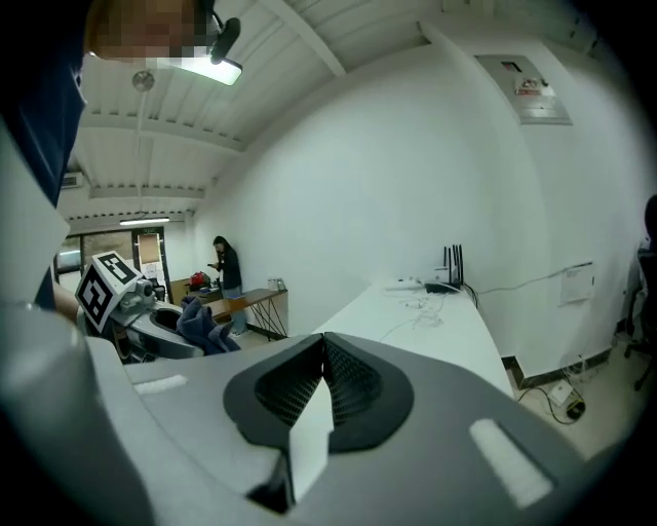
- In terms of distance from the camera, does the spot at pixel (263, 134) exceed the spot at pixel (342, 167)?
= Yes
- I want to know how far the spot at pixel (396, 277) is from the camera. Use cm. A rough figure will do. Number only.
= 104
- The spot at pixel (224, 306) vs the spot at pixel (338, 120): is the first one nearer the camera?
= No
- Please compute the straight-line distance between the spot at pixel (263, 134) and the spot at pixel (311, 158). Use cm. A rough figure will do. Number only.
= 111
